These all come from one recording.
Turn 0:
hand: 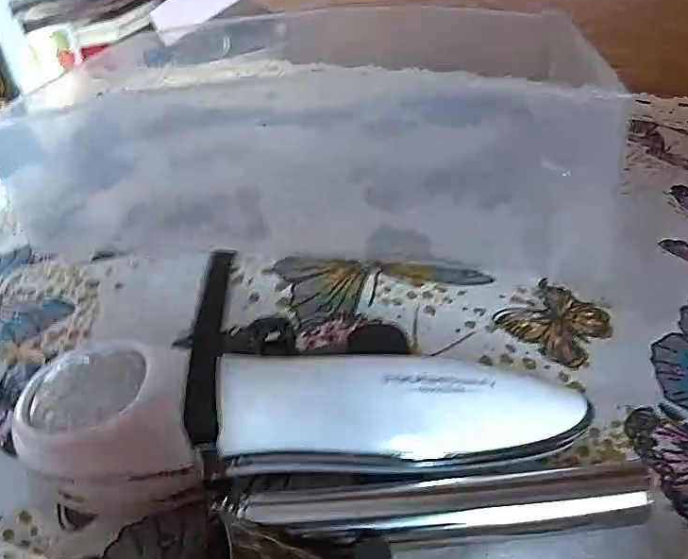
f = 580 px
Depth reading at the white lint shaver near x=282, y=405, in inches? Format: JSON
{"result_in": 5}

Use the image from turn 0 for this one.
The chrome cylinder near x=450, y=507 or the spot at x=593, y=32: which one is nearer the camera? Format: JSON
{"result": "chrome cylinder near x=450, y=507"}

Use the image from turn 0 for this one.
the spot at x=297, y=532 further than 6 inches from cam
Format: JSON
{"result": false}

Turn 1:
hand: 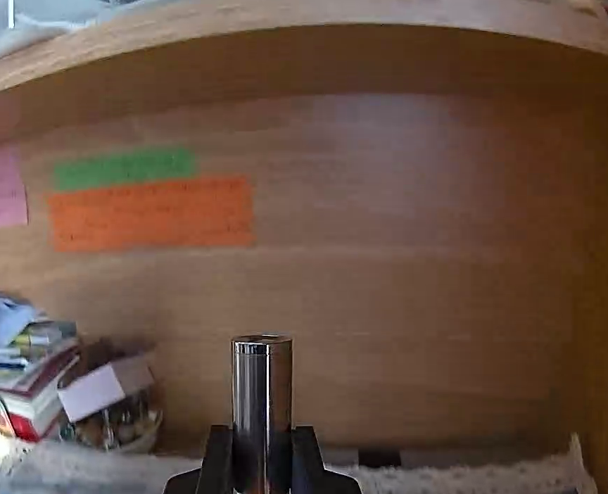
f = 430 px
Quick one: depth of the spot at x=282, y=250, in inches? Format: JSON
{"result_in": 15}

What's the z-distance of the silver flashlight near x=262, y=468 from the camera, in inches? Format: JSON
{"result_in": 4}

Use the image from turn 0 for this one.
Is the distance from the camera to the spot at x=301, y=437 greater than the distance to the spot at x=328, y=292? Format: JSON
{"result": false}

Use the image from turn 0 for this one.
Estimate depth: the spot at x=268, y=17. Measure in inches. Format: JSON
{"result_in": 12}

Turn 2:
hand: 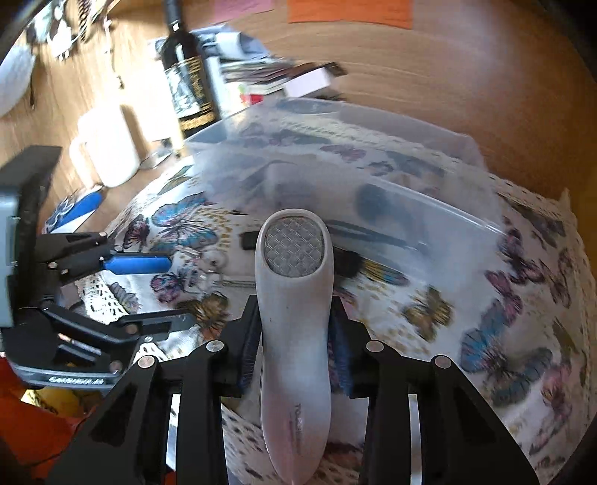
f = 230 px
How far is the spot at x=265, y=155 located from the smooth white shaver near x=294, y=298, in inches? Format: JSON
{"result_in": 4}

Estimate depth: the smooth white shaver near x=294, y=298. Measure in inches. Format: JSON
{"result_in": 4}

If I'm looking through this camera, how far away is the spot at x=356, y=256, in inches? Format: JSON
{"result_in": 7}

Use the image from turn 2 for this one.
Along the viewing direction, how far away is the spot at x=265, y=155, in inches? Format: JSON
{"result_in": 6}

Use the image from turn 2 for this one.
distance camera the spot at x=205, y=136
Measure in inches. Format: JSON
{"result_in": 8}

